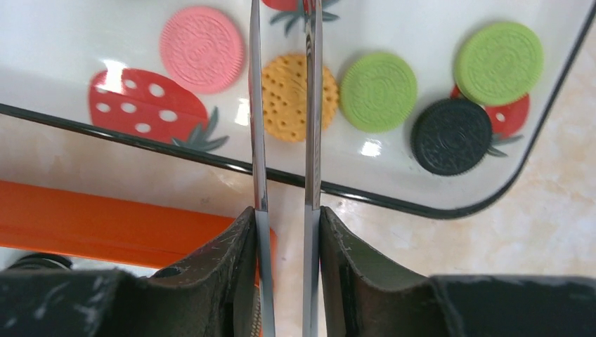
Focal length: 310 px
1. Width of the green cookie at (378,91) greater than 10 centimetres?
No.
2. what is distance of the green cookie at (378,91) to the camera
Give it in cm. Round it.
The depth is 17 centimetres.
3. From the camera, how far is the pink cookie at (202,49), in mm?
I'd say 165 millimetres.
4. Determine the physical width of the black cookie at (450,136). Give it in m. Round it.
Best guess: 0.05 metres.
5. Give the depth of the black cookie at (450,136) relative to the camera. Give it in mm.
Maybe 175 millimetres.
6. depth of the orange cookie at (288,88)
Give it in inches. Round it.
7 inches.
